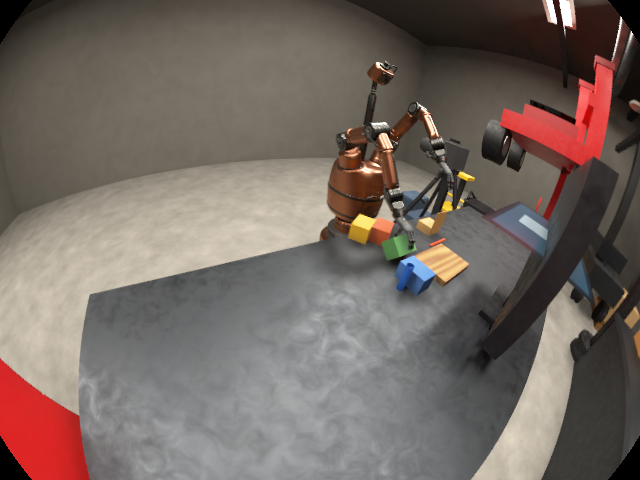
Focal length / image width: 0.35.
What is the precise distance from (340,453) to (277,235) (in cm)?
227.2

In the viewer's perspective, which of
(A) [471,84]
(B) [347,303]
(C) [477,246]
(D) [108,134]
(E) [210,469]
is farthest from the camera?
(A) [471,84]

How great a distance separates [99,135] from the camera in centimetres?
259.7

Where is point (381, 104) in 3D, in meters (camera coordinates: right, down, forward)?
(1.860, -4.097, 5.820)

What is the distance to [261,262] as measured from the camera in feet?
2.807

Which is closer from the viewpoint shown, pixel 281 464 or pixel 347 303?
pixel 281 464

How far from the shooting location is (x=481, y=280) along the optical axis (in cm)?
93.4

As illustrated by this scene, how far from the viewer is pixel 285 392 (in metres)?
0.462

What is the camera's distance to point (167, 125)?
342.4cm

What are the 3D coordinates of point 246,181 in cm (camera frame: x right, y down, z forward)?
(-129.9, -103.4, 376.2)

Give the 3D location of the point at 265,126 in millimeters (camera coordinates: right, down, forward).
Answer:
(-1244, -2591, 4617)

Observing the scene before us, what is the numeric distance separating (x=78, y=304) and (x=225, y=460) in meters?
2.150

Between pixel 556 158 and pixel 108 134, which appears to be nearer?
pixel 556 158

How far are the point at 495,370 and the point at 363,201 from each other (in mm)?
1122

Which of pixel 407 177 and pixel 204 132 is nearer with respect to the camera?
pixel 204 132

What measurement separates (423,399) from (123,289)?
1.041 metres

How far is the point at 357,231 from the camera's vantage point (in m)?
1.049

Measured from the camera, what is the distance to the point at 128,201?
106.65 inches

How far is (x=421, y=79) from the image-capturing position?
231.75 inches

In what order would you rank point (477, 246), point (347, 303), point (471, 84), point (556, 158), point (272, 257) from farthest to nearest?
point (471, 84) → point (556, 158) → point (477, 246) → point (272, 257) → point (347, 303)

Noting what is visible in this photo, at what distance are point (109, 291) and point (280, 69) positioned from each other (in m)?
5.223

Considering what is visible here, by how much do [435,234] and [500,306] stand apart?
2.039 ft

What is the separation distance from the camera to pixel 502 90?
3.808 m
